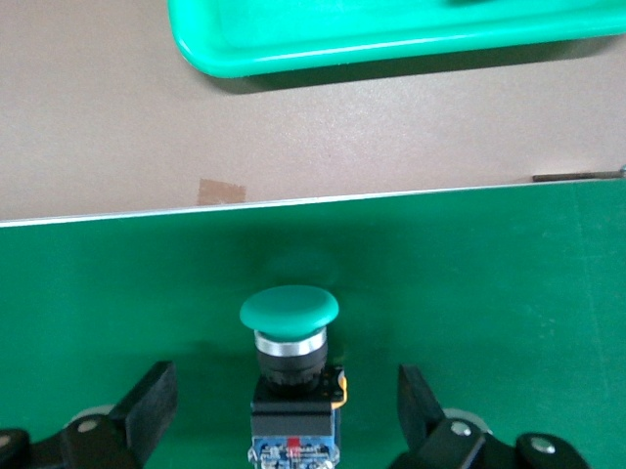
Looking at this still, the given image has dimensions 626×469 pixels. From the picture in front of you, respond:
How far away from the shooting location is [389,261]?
6.43 inches

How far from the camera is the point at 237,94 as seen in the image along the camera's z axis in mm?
226

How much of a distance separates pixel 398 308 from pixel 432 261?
2.5 centimetres

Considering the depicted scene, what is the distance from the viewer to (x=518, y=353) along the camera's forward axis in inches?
6.53

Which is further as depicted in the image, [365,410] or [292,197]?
[292,197]

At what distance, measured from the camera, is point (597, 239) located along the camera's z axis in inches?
6.16

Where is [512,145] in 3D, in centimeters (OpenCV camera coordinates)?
(11.5, -5.3, 22.0)

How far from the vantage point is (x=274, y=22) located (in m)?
0.217

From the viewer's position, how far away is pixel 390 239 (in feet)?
0.531

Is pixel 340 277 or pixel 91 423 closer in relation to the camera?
pixel 91 423

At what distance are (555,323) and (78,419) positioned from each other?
18.1 centimetres

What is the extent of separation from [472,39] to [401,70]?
0.041 metres

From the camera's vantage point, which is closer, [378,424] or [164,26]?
[378,424]

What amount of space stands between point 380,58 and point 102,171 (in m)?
0.181

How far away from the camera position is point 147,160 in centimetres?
23.5

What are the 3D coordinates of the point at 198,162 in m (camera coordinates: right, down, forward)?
(-0.073, -0.045, 0.233)

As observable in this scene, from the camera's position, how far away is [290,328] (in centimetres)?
13.9
